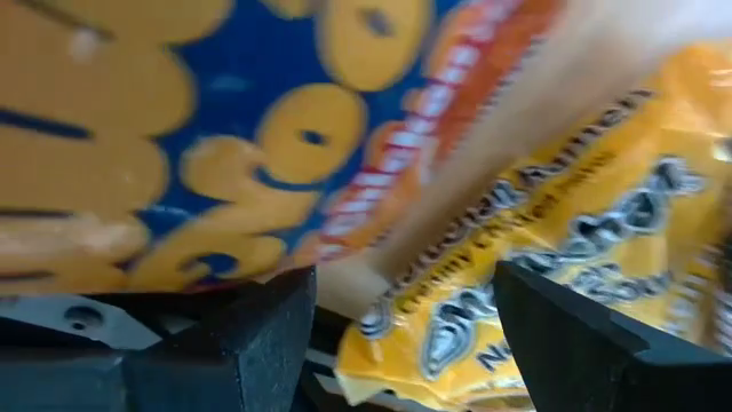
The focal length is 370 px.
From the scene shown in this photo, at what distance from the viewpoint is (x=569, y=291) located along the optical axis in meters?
0.083

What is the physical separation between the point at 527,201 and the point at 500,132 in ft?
0.074

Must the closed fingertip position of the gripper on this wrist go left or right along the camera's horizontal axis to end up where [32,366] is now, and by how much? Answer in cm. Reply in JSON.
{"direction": "left", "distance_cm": 4.3}

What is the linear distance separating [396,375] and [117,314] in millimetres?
82

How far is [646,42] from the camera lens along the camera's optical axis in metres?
0.103

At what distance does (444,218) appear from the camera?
0.122 m

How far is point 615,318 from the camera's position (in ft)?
0.228

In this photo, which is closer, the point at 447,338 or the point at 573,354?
the point at 573,354

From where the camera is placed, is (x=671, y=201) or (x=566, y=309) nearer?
(x=566, y=309)

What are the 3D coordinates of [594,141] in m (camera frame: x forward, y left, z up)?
(0.100, -0.061, 0.019)

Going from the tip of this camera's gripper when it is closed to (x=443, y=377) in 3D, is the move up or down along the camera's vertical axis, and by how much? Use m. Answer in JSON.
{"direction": "down", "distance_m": 0.034}

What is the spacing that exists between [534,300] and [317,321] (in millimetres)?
72

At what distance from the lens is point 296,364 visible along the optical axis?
0.089m

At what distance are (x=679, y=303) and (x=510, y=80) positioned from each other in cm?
8.4

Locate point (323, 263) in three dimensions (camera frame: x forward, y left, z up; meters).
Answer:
(0.123, 0.015, -0.018)

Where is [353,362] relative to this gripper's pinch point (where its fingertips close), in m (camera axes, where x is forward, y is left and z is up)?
(0.002, 0.015, -0.027)

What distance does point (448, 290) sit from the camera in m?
0.107

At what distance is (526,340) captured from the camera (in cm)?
8.7

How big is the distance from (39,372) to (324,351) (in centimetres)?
10.0

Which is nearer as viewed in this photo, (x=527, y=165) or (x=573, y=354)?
(x=573, y=354)

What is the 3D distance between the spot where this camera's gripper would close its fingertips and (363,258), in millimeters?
21

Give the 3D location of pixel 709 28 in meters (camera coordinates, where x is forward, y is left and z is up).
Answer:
(0.104, -0.096, 0.051)

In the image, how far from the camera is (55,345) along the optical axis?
102mm

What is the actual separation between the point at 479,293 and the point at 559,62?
6.9 centimetres

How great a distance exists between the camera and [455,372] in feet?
0.386
